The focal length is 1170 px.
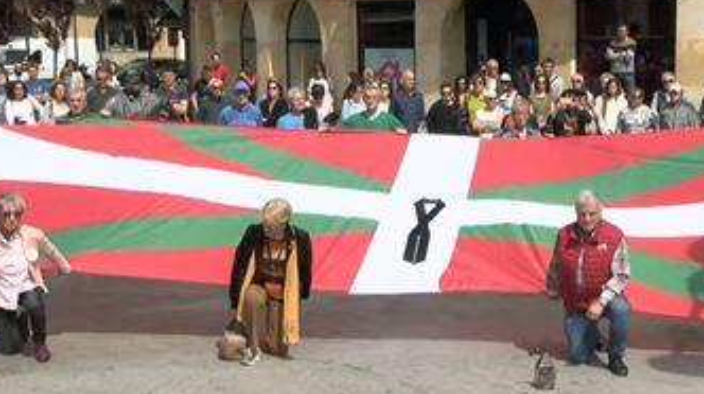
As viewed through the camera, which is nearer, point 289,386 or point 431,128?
point 289,386

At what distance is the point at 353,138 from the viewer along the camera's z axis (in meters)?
9.45

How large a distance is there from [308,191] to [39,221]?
6.79 ft

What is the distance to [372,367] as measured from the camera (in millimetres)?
8126

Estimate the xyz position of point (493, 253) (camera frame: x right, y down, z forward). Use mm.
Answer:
(1034, 412, 8552)

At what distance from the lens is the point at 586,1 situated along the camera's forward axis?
20774 mm

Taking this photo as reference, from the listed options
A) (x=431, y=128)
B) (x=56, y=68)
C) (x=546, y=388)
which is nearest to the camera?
(x=546, y=388)

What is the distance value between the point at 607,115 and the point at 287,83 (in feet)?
41.1

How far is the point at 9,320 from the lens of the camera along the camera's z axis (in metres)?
8.56

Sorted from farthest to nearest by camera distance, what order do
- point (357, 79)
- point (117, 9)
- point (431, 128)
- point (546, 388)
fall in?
point (117, 9) → point (357, 79) → point (431, 128) → point (546, 388)

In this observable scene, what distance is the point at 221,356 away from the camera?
836cm

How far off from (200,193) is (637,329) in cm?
355

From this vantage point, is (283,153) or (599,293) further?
(283,153)

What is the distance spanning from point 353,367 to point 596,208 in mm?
2006

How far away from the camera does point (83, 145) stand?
9584 mm

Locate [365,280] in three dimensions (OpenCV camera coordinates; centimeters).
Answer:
(10, 61, 855)

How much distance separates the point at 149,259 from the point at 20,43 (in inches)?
1846

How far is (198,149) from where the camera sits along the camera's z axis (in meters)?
9.46

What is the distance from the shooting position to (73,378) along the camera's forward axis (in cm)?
799

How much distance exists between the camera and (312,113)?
14.8 metres

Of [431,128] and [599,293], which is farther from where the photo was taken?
[431,128]

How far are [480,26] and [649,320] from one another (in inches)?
567

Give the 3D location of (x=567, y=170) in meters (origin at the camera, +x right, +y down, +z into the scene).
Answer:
(1.64, -0.20, 8.87)
